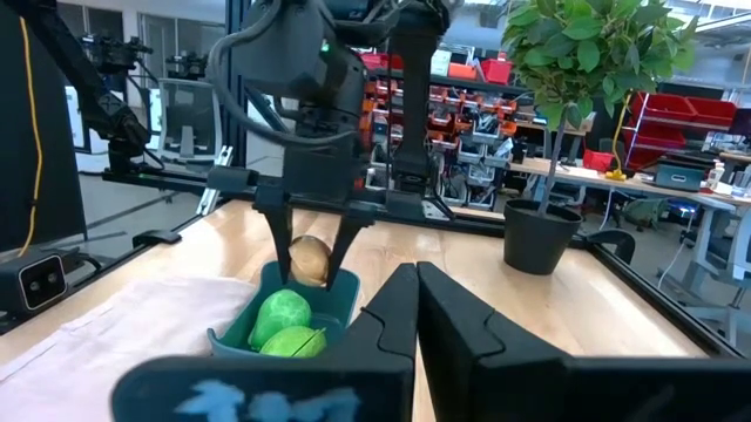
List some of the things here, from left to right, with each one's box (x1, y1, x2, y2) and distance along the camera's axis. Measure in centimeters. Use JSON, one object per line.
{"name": "pink cloth", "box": [0, 277, 256, 422], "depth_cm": 28.2}
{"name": "black camera", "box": [80, 35, 154, 75], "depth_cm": 310.3}
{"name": "gray office chair", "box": [157, 79, 222, 165], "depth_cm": 295.1}
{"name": "red storage bin", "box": [481, 59, 513, 84], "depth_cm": 215.4}
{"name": "potted green plant", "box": [502, 0, 698, 274], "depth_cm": 45.1}
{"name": "gray office chair", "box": [550, 136, 587, 206], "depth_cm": 344.2}
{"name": "red storage bin", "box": [583, 149, 614, 172], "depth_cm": 243.6}
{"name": "red storage bin", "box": [623, 122, 686, 170], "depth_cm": 350.3}
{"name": "red storage bin", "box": [632, 93, 696, 122], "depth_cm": 347.4}
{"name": "gray office chair", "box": [685, 231, 751, 346], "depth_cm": 197.9}
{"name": "red storage bin", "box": [686, 97, 737, 128], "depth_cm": 343.9}
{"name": "white bottle", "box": [706, 161, 724, 190], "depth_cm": 224.0}

